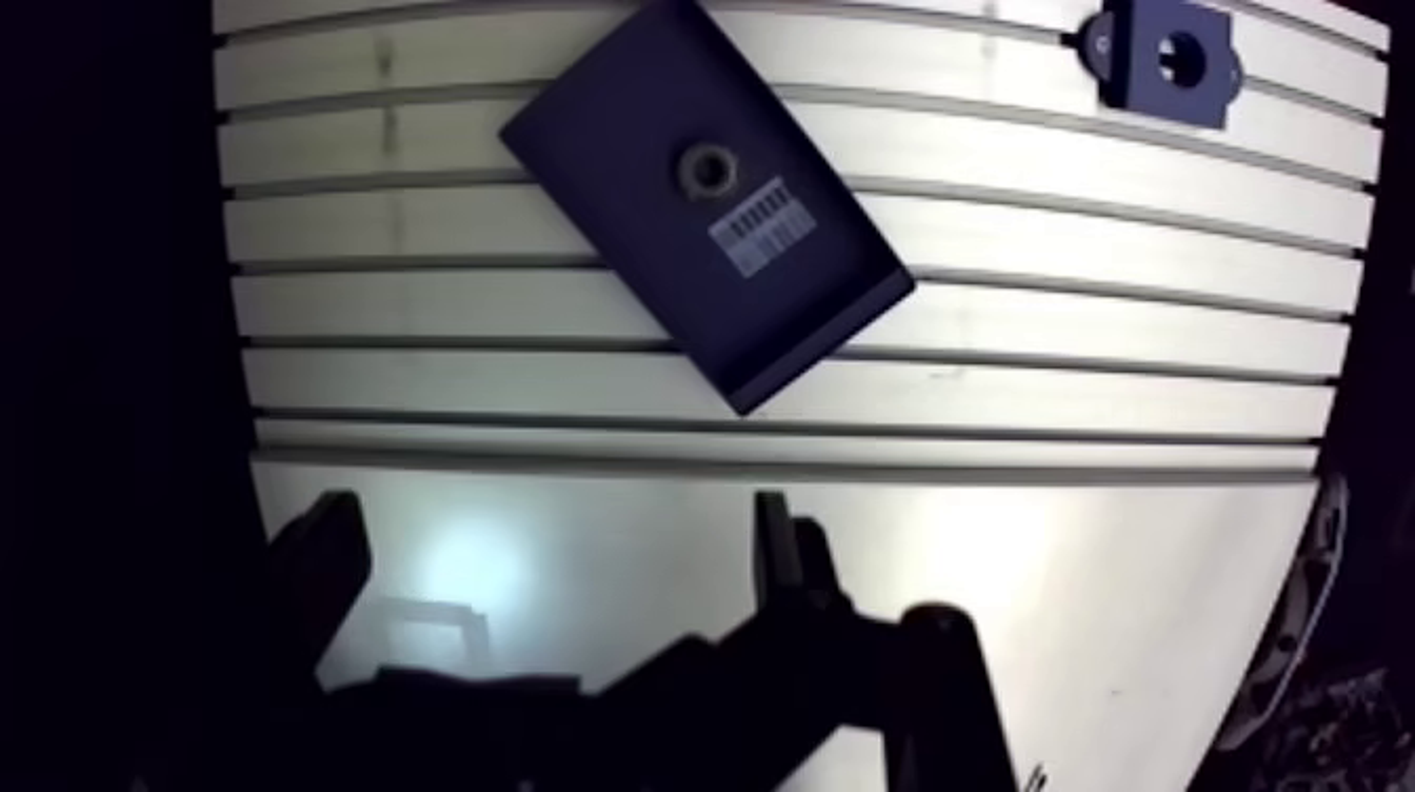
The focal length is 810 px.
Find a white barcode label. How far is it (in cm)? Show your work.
Pixel: (769, 224)
Edge pixels: (727, 254), (796, 202)
Apparent size = √((796 - 727)² + (254 - 202)²) = 86 px
True size ≈ 4.9 cm
Depth = focal length · true size / apparent size = 810 · 4.9 / 86 = 46.2 cm
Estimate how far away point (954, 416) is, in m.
0.49
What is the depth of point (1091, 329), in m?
0.47
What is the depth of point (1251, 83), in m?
0.40
